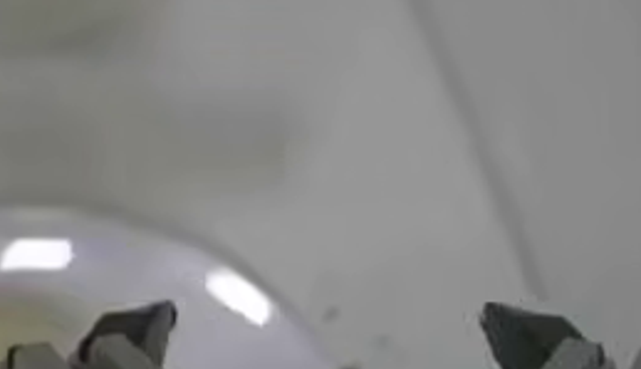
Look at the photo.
> how much further back is pixel [567, 174] compared to pixel [112, 68]
by 110 mm
> Seen from the camera, which is farther off, pixel [548, 179] or pixel [191, 107]?
That's pixel [548, 179].
> depth from camera for pixel [87, 315]
It's about 343 mm away.
> how about pixel [179, 80], is it farther than 500 mm from the camera
Reply YES or NO.
NO
> How far from the camera would you say pixel [511, 194] is?
About 474 mm.
> Straight-line distance, pixel [548, 179] to pixel [179, 80]?
That's roughly 230 mm.
